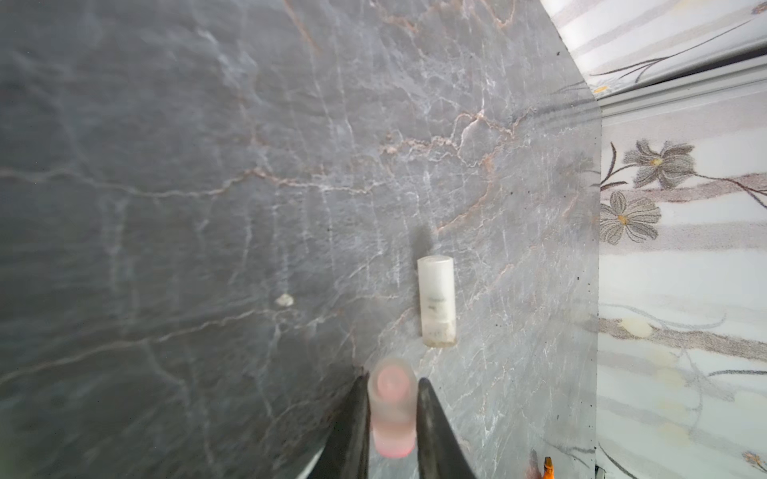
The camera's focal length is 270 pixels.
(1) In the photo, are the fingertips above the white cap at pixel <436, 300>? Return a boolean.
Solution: False
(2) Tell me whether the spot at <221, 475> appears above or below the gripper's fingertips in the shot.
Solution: Below
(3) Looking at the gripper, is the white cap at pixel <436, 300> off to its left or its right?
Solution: right
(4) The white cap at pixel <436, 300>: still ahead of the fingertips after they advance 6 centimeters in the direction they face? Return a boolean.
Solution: False
